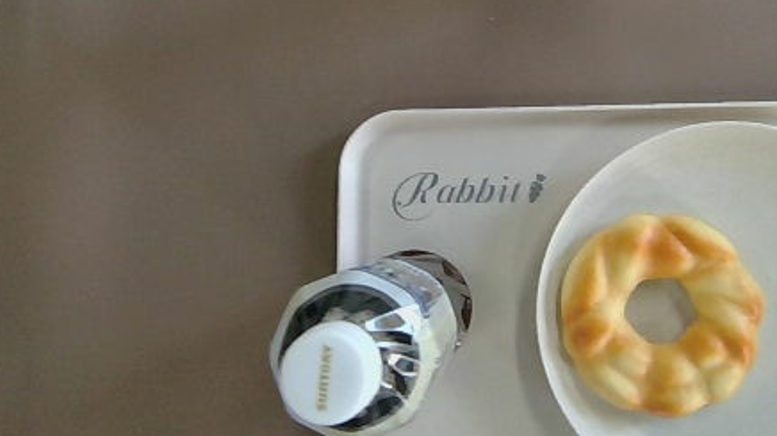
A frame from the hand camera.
How wide is the cap, for grasping purposes in inches?
=> 1.4
which of the cap and the tray does the camera see from farther away
=> tray
